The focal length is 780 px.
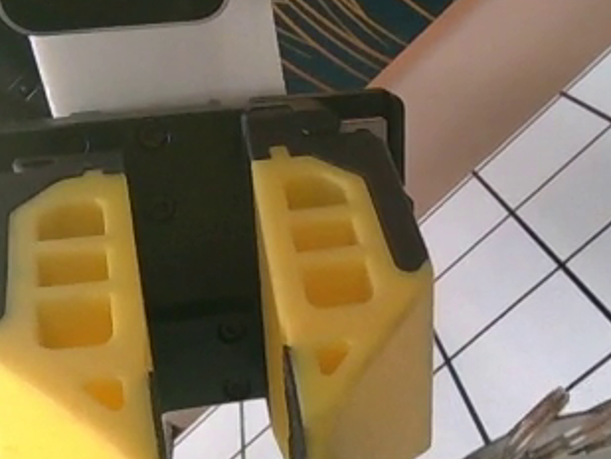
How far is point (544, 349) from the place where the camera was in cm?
47.0

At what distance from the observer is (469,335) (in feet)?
1.764

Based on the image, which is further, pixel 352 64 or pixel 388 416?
pixel 352 64

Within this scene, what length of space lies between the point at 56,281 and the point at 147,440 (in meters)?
0.036

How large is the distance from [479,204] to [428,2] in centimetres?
19.0

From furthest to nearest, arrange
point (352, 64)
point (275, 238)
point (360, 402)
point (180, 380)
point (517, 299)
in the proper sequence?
point (352, 64)
point (517, 299)
point (180, 380)
point (275, 238)
point (360, 402)

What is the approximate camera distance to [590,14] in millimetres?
720

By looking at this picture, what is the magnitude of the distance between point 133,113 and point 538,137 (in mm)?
553

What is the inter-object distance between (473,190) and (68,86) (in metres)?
0.550

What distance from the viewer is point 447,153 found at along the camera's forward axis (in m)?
0.750

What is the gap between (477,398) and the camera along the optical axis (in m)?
0.485

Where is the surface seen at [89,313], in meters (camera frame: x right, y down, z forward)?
(-0.032, 0.013, 0.117)

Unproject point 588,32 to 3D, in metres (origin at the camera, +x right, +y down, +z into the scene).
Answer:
(0.259, -0.179, 0.725)

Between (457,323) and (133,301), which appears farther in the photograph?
(457,323)

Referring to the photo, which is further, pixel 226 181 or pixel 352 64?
pixel 352 64

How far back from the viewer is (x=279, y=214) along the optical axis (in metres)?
0.132

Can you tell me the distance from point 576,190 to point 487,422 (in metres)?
0.196

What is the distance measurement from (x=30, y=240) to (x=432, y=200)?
66.2cm

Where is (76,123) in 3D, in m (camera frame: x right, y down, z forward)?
(-0.045, -0.021, 0.158)

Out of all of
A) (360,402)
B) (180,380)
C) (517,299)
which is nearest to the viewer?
(360,402)

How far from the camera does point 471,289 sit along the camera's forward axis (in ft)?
1.888

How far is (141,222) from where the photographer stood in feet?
0.539

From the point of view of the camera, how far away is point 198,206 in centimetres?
16.6
